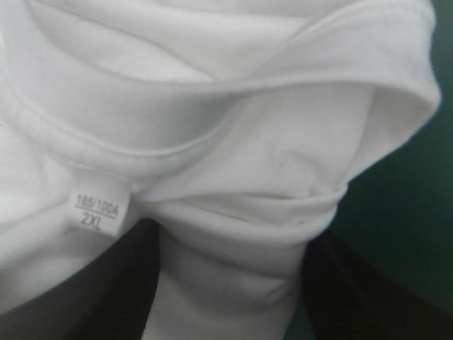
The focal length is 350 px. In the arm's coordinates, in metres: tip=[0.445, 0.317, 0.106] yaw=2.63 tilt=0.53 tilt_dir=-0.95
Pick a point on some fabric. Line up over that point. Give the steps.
Fabric: at (239, 113)
Going straight down, the gripper lands at: (229, 245)
Offset right in the image ≈ 0.006 m
Offset up in the image ≈ 0.046 m
Image right, in the arm's axes = (cos(yaw), sin(yaw)) = (cos(2.63), sin(2.63)) = (-0.872, 0.490)
Image up, in the arm's axes = (-sin(yaw), cos(yaw)) = (-0.490, -0.872)
Move = offset right * image right + offset up * image up = 0.006 * (-0.872, 0.490) + 0.046 * (-0.490, -0.872) = (-0.028, -0.037) m
Target = tip + move = (0.445, 0.317) + (-0.028, -0.037) = (0.417, 0.280) m
Length of the move = sqrt((-0.028)^2 + (-0.037)^2) = 0.046 m
Already lined up (within 0.02 m)? 0.046 >= 0.02, so no
